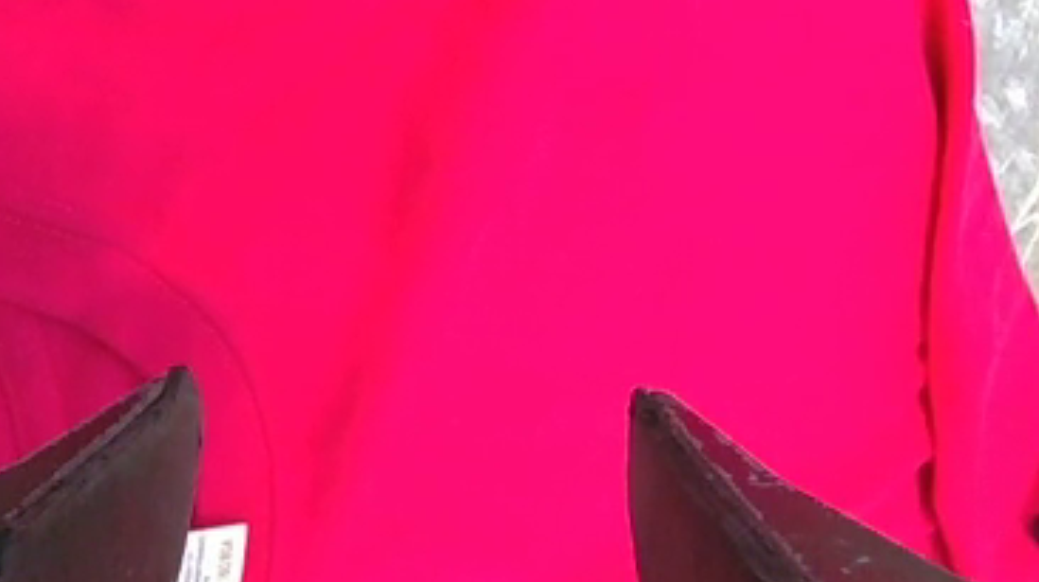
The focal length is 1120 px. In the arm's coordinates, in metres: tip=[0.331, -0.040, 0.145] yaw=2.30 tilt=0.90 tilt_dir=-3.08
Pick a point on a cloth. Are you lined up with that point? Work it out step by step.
Cloth: at (449, 49)
Where the gripper would land if lowered vertically: (83, 254)
Offset right in the picture ≈ 0.097 m
Offset up in the picture ≈ 0.045 m
Picture right, in the arm's axes = (cos(yaw), sin(yaw)) = (cos(2.30), sin(2.30)) = (-0.666, 0.746)
Picture up, in the arm's axes = (-sin(yaw), cos(yaw)) = (-0.746, -0.666)
Move = offset right · picture right + offset up · picture up = 0.097 · (-0.666, 0.746) + 0.045 · (-0.746, -0.666) = (-0.098, 0.042) m
New position = tip + move = (0.331, -0.040) + (-0.098, 0.042) = (0.233, 0.002) m
Distance to move = √((-0.098)² + 0.042²) = 0.107 m
Lined up (within 0.02 m)? 0.107 ≥ 0.02, so no
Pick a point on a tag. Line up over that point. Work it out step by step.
Tag: at (211, 574)
Where the gripper would land if lowered vertically: (83, 254)
Offset right in the picture ≈ 0.028 m
Offset up in the picture ≈ -0.086 m
Picture right, in the arm's axes = (cos(yaw), sin(yaw)) = (cos(2.30), sin(2.30)) = (-0.666, 0.746)
Picture up, in the arm's axes = (-sin(yaw), cos(yaw)) = (-0.746, -0.666)
Move = offset right · picture right + offset up · picture up = 0.028 · (-0.666, 0.746) + (-0.086) · (-0.746, -0.666) = (0.046, 0.078) m
New position = tip + move = (0.331, -0.040) + (0.046, 0.078) = (0.377, 0.038) m
Distance to move = √(0.046² + 0.078²) = 0.091 m
Lined up already (within 0.02 m)? 0.091 ≥ 0.02, so no
